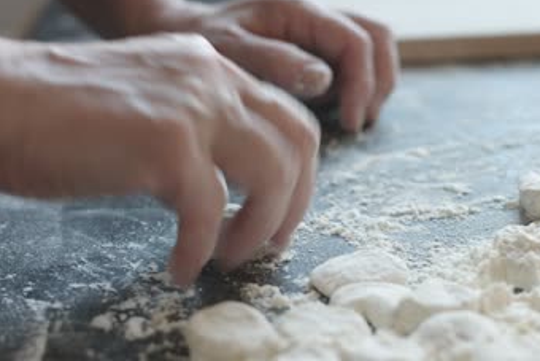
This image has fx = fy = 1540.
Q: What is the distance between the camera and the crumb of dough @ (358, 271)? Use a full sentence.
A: In camera coordinates, the crumb of dough @ (358, 271) has a depth of 60.8 centimetres.
